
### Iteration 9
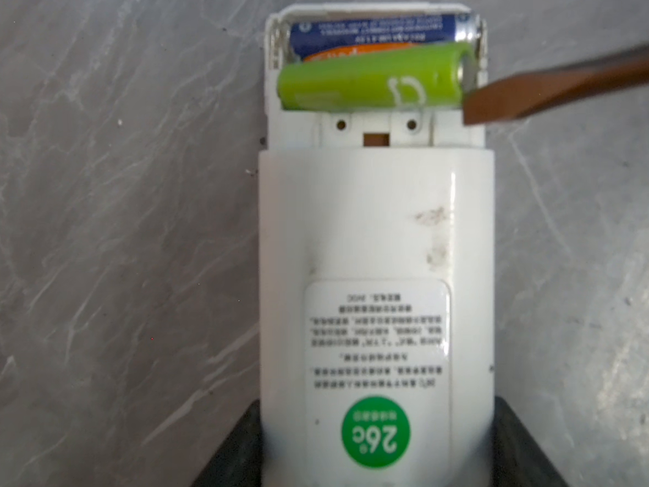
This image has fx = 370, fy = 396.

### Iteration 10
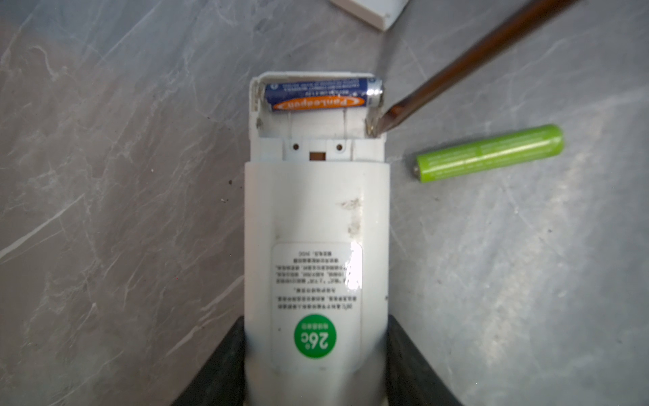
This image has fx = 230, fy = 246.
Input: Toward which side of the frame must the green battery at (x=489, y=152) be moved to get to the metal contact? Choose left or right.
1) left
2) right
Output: 1
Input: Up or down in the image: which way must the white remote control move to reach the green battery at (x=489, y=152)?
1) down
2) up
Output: 2
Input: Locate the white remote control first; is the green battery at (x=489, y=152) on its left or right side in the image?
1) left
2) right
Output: 2
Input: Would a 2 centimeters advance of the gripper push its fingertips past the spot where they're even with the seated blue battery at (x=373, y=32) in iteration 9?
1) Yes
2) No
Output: 2
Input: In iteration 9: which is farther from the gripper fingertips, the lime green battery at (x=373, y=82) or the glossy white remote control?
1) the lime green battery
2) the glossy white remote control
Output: 1
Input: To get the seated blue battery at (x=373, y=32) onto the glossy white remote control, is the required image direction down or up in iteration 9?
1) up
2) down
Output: 2
